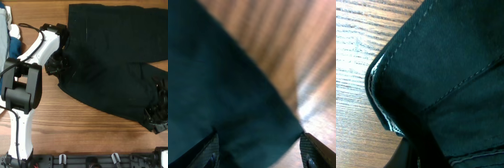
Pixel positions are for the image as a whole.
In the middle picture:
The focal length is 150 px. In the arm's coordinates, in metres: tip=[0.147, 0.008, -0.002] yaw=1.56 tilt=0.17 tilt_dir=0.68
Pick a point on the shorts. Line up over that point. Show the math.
Shorts: at (176, 84)
Spot straight below the gripper: (261, 128)
Gap right in the picture: about -0.043 m
Gap up in the picture: about 0.039 m
Picture right, in the arm's axes = (cos(yaw), sin(yaw)) = (cos(1.56), sin(1.56)) = (0.011, 1.000)
Picture up, in the arm's axes = (-sin(yaw), cos(yaw)) = (-1.000, 0.011)
Move = gap right * picture right + gap up * picture up = -0.043 * (0.011, 1.000) + 0.039 * (-1.000, 0.011) = (-0.039, -0.043) m
Target = tip + move = (0.147, 0.008) + (-0.039, -0.043) = (0.108, -0.035) m
Length of the move = sqrt((-0.039)^2 + (-0.043)^2) = 0.058 m
Already lined up (within 0.02 m)? 0.058 >= 0.02, so no
